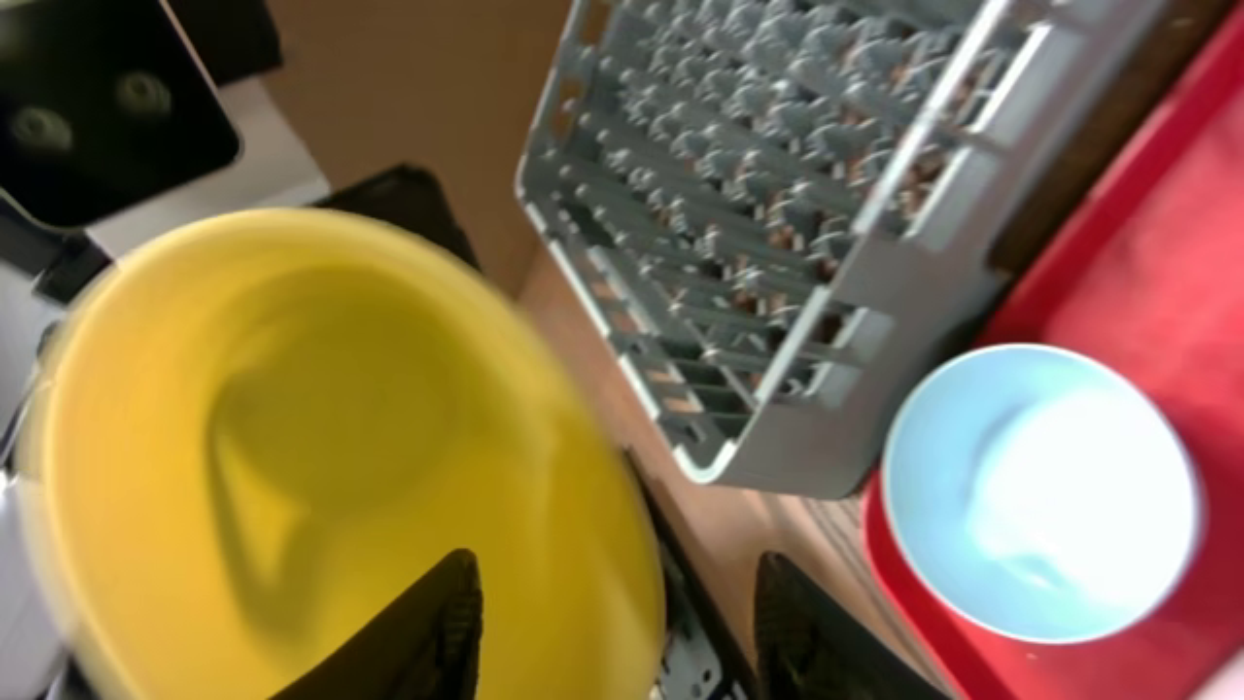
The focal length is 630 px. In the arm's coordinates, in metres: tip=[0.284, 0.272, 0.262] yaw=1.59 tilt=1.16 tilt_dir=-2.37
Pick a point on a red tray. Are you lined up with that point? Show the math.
Red tray: pixel (1130, 292)
Going straight down, the gripper lands at: (1186, 565)
Offset right in the picture: about -0.010 m
Offset up in the picture: about 0.111 m
Picture right, in the arm's axes = (cos(yaw), sin(yaw)) = (cos(1.59), sin(1.59)) = (-0.019, 1.000)
Picture up, in the arm's axes = (-sin(yaw), cos(yaw)) = (-1.000, -0.019)
Move = offset right * picture right + offset up * picture up = -0.010 * (-0.019, 1.000) + 0.111 * (-1.000, -0.019) = (-0.111, -0.012) m
Target = tip + move = (0.284, 0.272) + (-0.111, -0.012) = (0.173, 0.260) m
Length of the move = sqrt((-0.111)^2 + (-0.012)^2) = 0.112 m
Lined up (within 0.02 m)? 0.112 >= 0.02, so no
